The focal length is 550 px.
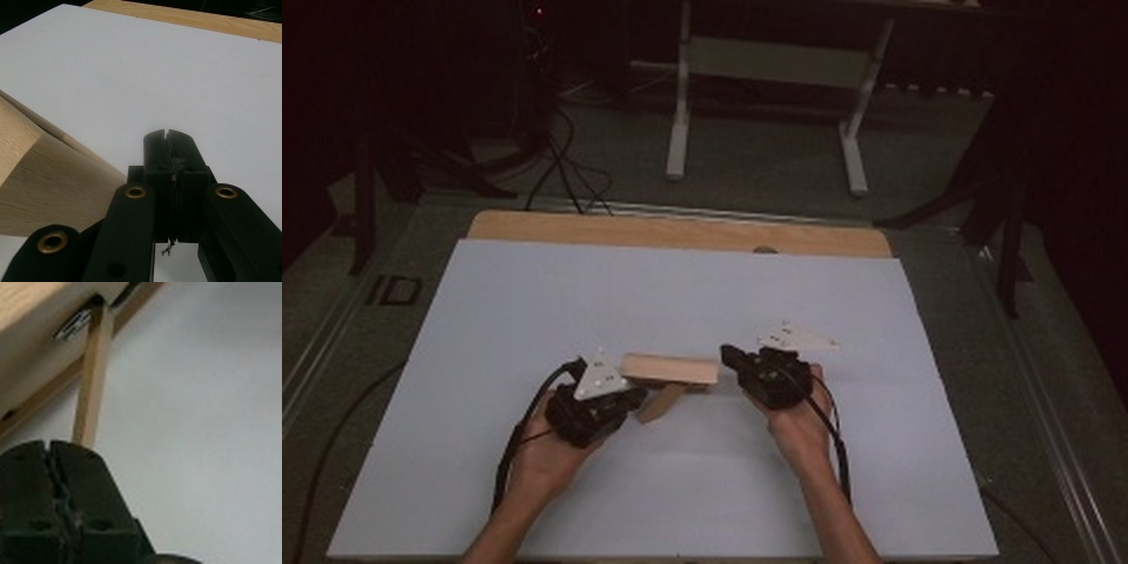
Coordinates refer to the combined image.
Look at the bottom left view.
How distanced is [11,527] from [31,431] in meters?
0.12

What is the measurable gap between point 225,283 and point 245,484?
10.6 cm

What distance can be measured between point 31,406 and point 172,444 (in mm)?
52

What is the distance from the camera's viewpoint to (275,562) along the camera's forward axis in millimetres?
181

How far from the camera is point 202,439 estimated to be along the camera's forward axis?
0.21m

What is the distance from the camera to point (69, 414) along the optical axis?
20.1 cm

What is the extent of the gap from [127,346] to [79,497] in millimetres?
149

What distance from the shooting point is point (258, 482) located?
20.0cm

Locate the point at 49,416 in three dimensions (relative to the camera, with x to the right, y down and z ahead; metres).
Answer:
(-0.033, -0.002, 0.199)

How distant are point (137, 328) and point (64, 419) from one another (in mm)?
58

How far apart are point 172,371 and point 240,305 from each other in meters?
0.05

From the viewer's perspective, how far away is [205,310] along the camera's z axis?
25.1 centimetres

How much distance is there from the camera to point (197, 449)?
20.3 centimetres

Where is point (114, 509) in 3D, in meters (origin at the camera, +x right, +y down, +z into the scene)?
(-0.004, 0.013, 0.084)

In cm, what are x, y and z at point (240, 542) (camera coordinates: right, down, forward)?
(3.0, 3.8, 18.3)

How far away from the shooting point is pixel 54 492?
9.1 cm

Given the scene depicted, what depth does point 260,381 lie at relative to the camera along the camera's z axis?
0.23 meters

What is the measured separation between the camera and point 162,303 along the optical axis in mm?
249
